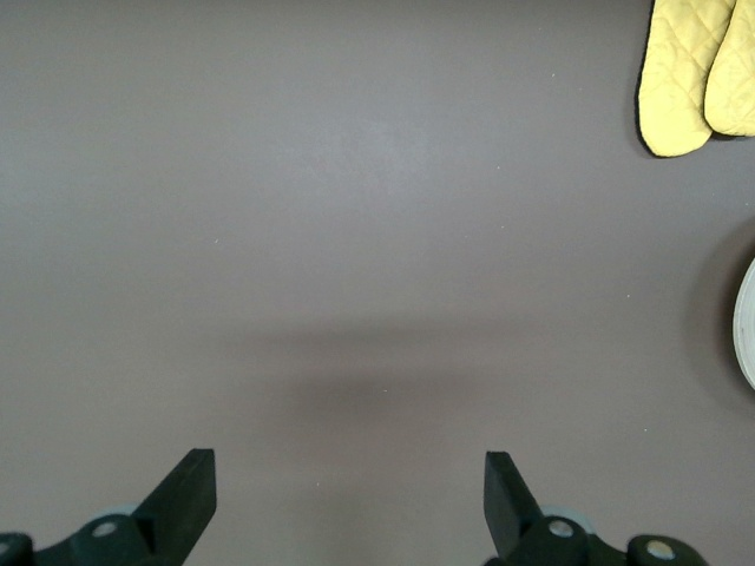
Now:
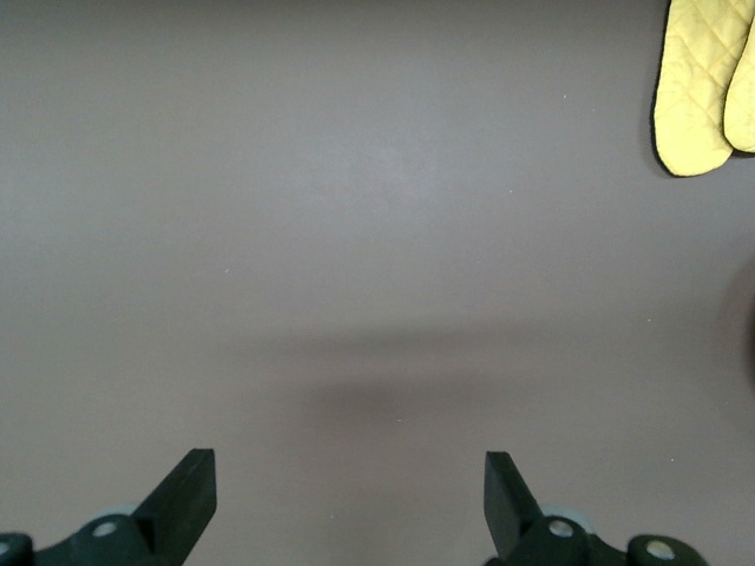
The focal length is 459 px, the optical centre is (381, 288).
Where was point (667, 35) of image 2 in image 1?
[653, 17]
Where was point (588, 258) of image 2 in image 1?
[571, 235]
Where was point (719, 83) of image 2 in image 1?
[701, 66]
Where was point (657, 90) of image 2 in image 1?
[642, 71]
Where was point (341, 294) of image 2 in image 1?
[330, 266]
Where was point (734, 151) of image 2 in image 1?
[713, 133]
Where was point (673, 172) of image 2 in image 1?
[654, 153]
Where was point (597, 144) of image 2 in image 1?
[583, 123]
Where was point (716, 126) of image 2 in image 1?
[697, 108]
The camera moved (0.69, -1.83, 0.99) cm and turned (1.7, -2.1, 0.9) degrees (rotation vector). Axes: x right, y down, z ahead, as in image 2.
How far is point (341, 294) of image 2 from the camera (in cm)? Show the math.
Match in image 1: (330, 266)
Lens distortion: small
With the camera's turn undone = (330, 266) rotated by (-1.7, 2.1, -0.9) degrees = (347, 280)
Shift in y = 280 − 294 = -14 px
Pixels from centre = 280 − 288 = -8 px
Depth = (focal length × move down − pixels from centre × move ahead) / shift = (459 × (-1.83) − (-8) × 0.99) / (-14) = (-839.97 − (-7.92)) / (-14) = -832.05 / (-14) = 59.4 cm
